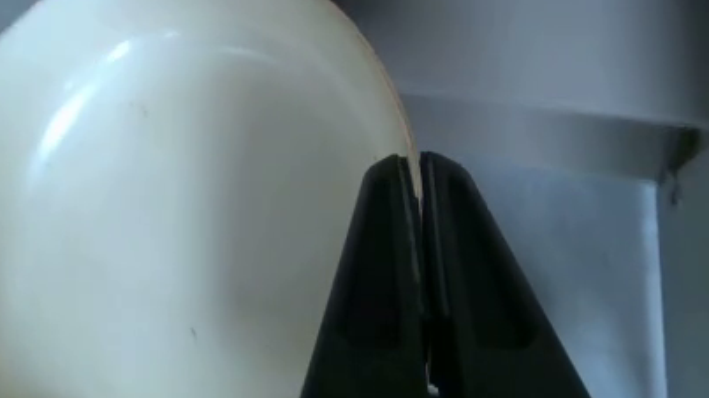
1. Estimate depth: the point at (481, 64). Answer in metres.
Approximately 0.535 m
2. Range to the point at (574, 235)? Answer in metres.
Approximately 0.895 m
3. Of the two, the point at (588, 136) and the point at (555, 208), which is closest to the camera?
The point at (588, 136)
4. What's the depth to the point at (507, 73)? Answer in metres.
Approximately 0.527 m
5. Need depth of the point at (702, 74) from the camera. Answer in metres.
Approximately 0.469 m
